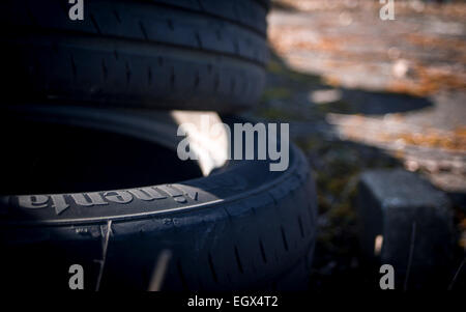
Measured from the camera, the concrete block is 649 mm away.
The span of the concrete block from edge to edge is 153 mm.
